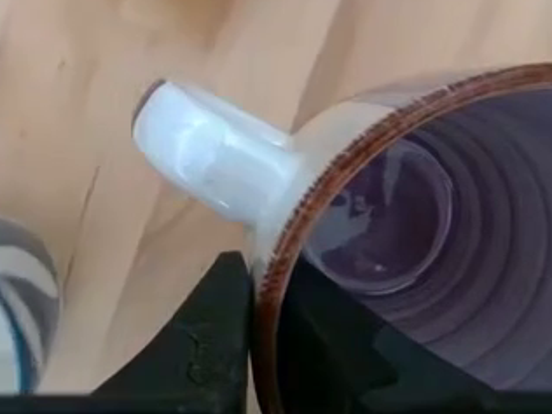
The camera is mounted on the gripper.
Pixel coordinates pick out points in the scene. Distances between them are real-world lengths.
Euclidean distance the point at (46, 149) to the point at (88, 180): 2.3 cm.
the point at (528, 194) camera range: 13.6 cm.
the point at (46, 149) depth estimate: 24.3 cm.
measured depth of the point at (16, 137): 24.0 cm.
lens-to-point at (23, 208) distance: 24.3 cm.
distance from camera to the point at (88, 180): 24.7 cm.
the point at (18, 102) depth estimate: 23.8 cm.
